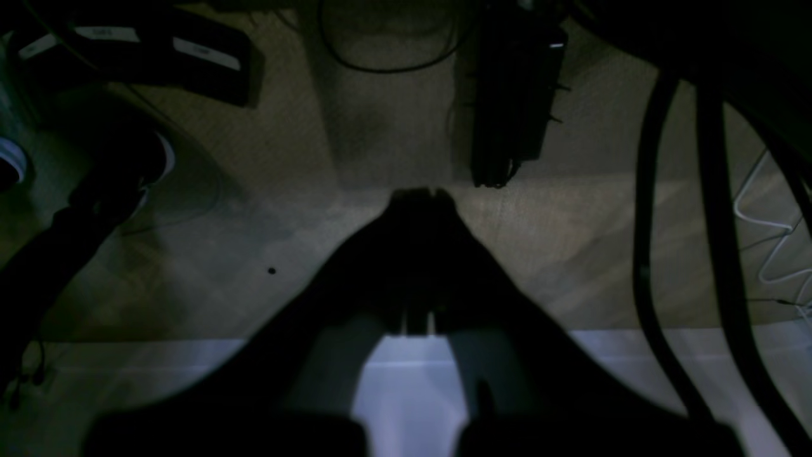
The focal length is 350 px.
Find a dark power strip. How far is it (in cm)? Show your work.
Pixel: (514, 94)
Edges: (476, 89), (551, 100)
Size in the image = √((551 − 476)² + (100 − 89)²) = 76 px
Actual size ≈ 11.6 cm
Distance = focal length × actual size ÷ size in the image = 350 × 11.6 ÷ 76 = 53.4 cm
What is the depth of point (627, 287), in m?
0.98
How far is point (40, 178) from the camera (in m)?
0.71
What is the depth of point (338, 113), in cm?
60.4
